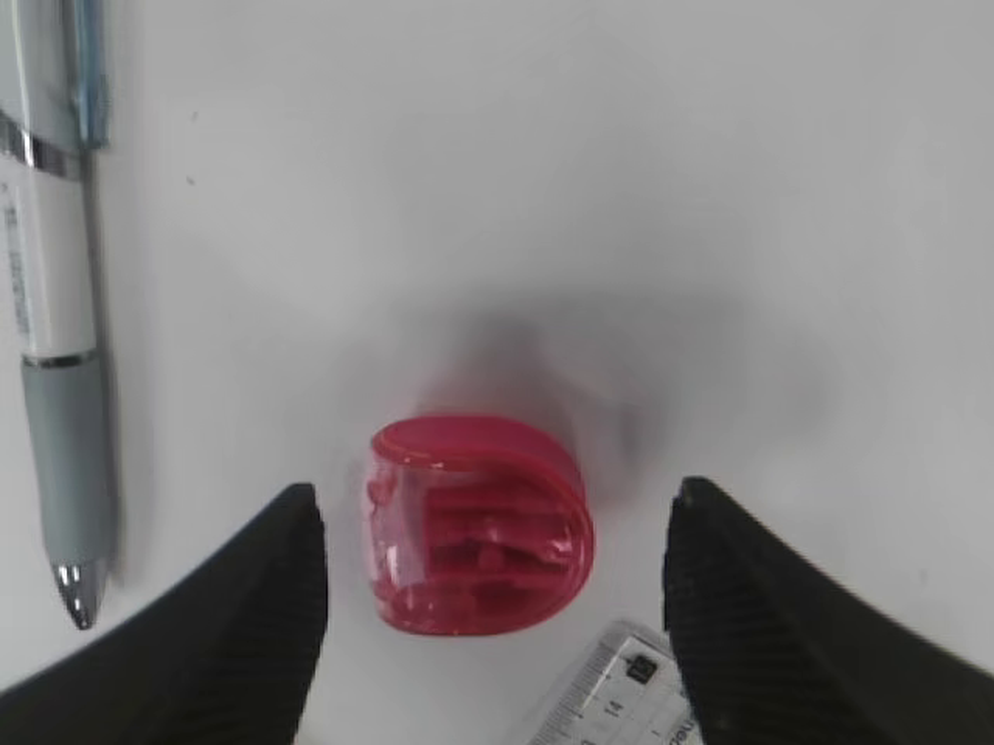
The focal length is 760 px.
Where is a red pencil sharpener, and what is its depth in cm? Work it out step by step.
Location: (474, 503)
Edges: (365, 525), (592, 525)
Size in pixels = 592 - 365 = 227 px
Real size ≈ 3.9 cm
Distance from the camera = focal length · real size / size in pixels = 760 · 3.9 / 227 = 13.1 cm
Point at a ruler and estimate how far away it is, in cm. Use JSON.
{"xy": [618, 697], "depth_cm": 15.8}
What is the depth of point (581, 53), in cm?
12.6
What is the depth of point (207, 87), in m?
0.128
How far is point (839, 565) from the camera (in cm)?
15.0
